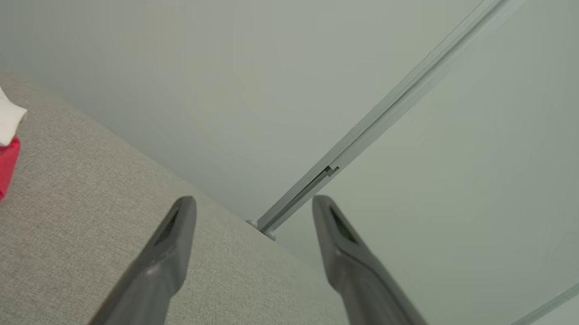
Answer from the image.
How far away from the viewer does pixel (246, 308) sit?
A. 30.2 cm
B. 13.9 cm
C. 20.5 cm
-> A. 30.2 cm
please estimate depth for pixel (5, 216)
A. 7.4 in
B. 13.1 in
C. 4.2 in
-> A. 7.4 in
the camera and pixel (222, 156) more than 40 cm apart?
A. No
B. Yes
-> B. Yes
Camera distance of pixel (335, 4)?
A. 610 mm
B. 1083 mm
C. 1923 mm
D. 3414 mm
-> A. 610 mm
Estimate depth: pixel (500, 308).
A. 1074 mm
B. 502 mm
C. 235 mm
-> A. 1074 mm
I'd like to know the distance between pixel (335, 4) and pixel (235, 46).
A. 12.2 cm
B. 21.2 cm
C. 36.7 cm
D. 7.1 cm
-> B. 21.2 cm
